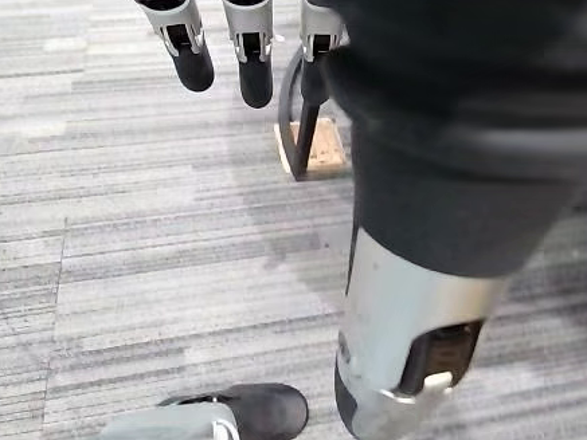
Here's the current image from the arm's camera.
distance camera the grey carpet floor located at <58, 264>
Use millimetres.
656 mm from the camera.

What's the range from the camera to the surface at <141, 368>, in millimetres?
Depth: 598 mm.

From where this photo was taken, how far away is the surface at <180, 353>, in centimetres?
Approximately 61.0 cm.

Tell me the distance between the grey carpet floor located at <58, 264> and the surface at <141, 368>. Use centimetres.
approx 21.8 cm

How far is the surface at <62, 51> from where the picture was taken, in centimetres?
Somewhere near 86.6 cm.

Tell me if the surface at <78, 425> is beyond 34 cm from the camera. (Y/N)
Y.

